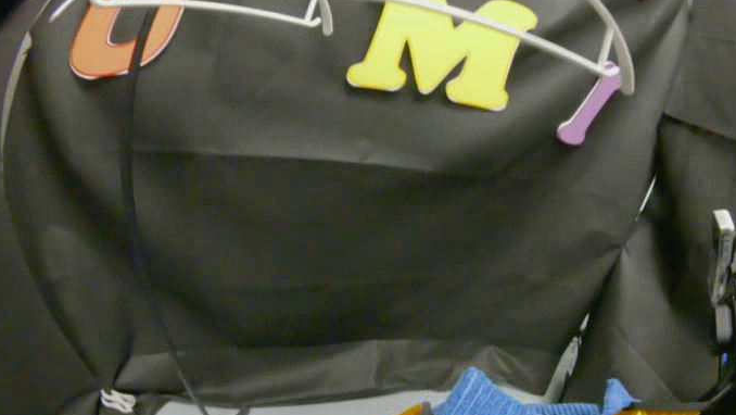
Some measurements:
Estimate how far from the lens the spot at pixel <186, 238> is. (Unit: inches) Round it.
25 inches

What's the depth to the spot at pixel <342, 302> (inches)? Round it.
32 inches

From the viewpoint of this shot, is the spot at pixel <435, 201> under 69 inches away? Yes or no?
Yes

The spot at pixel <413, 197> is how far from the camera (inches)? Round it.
28 inches

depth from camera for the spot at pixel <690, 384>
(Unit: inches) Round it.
18 inches

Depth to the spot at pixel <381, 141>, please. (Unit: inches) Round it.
25 inches

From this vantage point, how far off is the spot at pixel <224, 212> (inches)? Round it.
25 inches

